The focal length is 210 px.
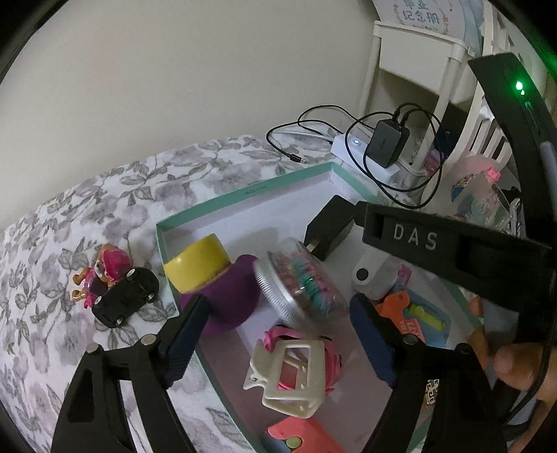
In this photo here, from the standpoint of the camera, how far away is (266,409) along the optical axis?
0.401 feet

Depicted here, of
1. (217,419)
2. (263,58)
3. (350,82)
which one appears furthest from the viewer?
(350,82)

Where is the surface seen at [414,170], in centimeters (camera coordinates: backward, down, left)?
(-32.2, -12.6, -25.2)

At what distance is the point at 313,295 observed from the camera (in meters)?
0.135

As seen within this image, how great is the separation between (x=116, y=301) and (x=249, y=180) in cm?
21.1

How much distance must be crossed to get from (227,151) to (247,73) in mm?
162

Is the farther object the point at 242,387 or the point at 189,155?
the point at 189,155

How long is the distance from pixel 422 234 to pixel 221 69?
39.7cm

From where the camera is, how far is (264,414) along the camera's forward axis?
0.120m

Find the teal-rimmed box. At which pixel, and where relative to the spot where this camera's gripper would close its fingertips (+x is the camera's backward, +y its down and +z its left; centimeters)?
[243,195], offset (-9.6, -8.3, 3.6)

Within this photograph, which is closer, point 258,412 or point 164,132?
point 258,412

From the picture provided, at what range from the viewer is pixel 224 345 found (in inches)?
5.98

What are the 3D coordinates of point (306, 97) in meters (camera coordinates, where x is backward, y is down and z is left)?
(-0.375, -0.297, -0.060)

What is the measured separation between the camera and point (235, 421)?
96 mm

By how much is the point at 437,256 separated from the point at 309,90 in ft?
1.443

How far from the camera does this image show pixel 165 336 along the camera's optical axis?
0.239 feet

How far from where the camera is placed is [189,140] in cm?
35.4

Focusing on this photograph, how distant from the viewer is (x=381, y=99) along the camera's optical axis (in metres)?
0.413
